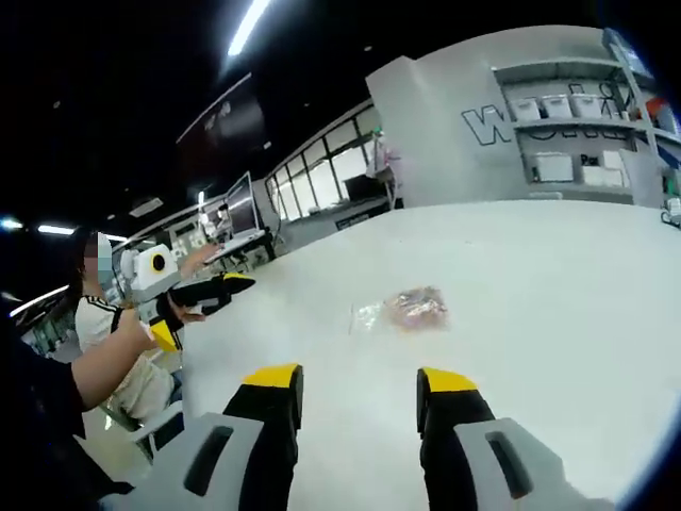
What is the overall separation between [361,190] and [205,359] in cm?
360.6

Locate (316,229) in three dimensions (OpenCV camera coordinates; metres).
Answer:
(-0.480, -0.456, 2.846)

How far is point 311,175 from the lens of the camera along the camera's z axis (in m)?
4.764

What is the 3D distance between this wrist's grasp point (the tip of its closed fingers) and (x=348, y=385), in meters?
0.096

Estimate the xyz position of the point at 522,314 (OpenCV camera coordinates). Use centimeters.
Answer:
(19.7, 5.8, 20.2)

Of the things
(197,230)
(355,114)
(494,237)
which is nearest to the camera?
(494,237)

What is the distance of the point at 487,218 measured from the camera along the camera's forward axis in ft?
2.081

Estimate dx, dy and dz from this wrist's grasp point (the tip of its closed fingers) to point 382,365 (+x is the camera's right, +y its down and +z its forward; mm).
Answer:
(18, 48, 85)

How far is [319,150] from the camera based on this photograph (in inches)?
169.12

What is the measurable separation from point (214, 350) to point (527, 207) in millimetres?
1027

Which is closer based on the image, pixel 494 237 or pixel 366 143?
pixel 494 237

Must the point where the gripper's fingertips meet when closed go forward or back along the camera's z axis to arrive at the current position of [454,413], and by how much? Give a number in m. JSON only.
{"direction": "back", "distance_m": 0.067}

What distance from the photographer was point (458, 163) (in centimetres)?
220.6

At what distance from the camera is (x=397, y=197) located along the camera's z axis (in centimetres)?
287.1

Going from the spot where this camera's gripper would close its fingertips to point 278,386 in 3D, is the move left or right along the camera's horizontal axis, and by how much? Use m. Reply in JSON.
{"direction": "left", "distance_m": 0.042}

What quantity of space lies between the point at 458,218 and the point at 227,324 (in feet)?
2.529

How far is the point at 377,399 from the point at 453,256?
13.45 inches

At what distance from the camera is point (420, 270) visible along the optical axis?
0.408 meters

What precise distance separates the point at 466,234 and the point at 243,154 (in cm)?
81.3

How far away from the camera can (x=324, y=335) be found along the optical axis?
0.295m

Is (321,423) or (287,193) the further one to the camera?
(287,193)

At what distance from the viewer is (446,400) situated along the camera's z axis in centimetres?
6.9

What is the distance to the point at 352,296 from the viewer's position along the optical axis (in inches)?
15.21

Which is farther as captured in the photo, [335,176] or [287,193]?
[287,193]

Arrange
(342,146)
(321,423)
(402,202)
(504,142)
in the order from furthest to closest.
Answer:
(342,146)
(402,202)
(504,142)
(321,423)

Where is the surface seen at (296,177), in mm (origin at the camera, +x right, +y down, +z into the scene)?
(-1389, -2117, 5015)

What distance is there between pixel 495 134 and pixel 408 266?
2.562 m
